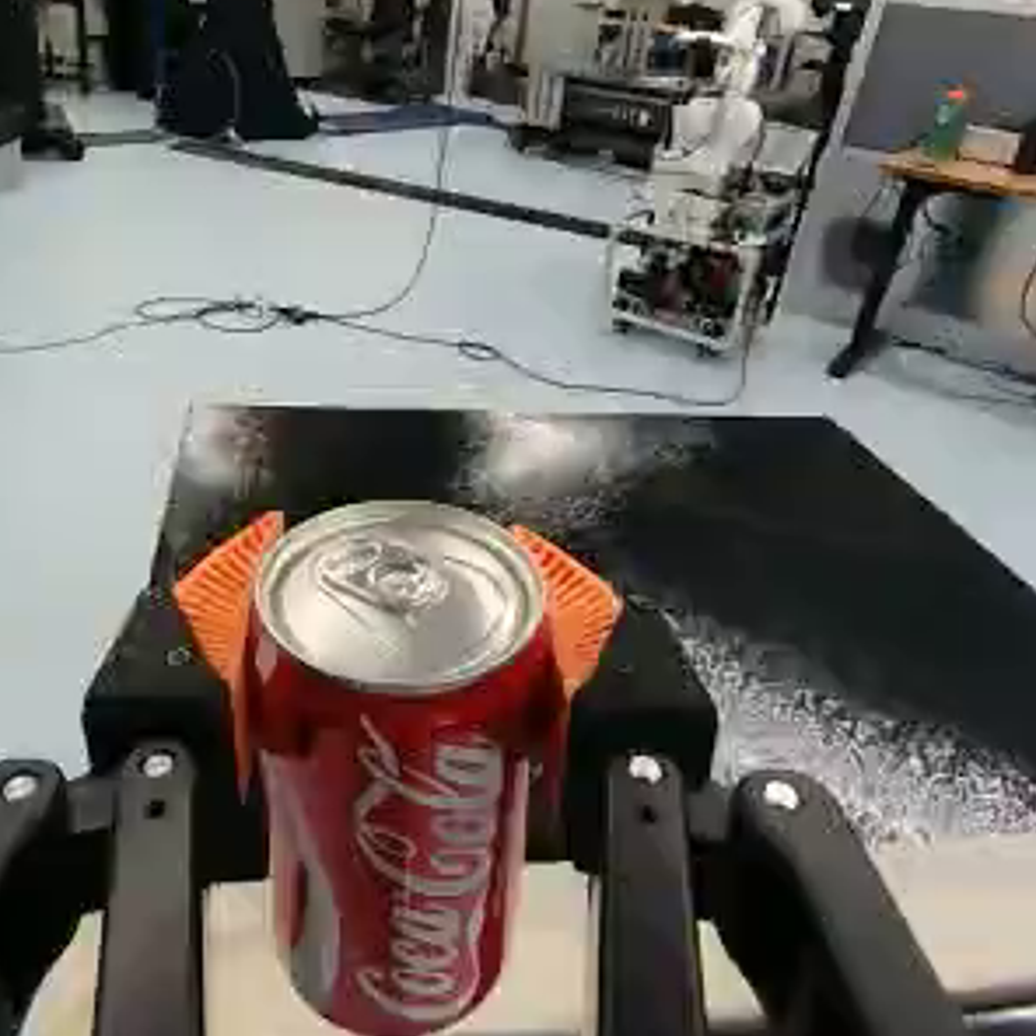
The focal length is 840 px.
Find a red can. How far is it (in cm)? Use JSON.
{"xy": [400, 656], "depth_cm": 14.9}
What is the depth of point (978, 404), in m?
2.83
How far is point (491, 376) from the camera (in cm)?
262.8
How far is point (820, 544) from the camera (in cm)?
48.5
